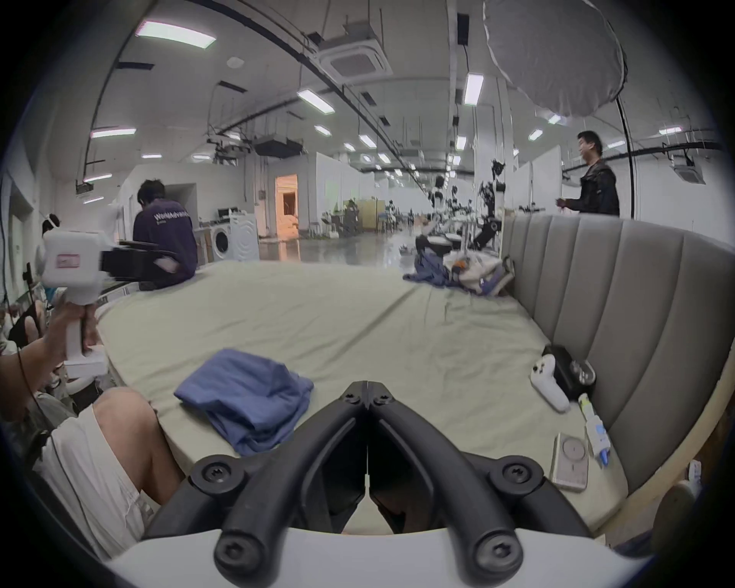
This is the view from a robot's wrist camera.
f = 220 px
(1) In this photo, does the point at <544, 286> lie less than 4 ft from the point the shot was taken from? Answer yes or no.
Solution: Yes
(2) Along the viewing direction, how far away is the point at <419, 126>? Measure in feet. Just the number.
Solution: 19.5
(3) Can you tell how far the point at <276, 208> is from the camera? Measure in feet. Just the number.
Solution: 22.7
(4) Is distance camera to the point at <394, 216> smaller than 48 ft? Answer yes or no.
Solution: Yes
